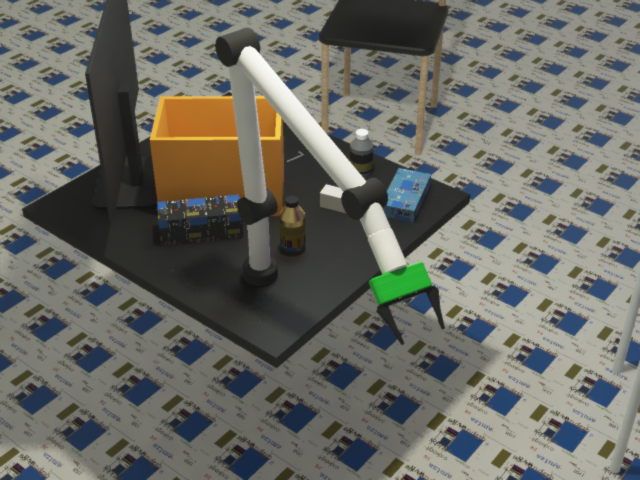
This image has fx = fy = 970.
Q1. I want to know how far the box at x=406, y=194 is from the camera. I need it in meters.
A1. 2.38 metres

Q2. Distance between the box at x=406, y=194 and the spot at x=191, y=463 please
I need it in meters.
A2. 0.94 metres

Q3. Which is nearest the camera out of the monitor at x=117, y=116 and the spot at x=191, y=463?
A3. the monitor at x=117, y=116

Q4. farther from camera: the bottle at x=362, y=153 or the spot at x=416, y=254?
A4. the spot at x=416, y=254

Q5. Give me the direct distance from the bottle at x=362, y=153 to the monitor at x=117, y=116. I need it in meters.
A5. 0.61 metres

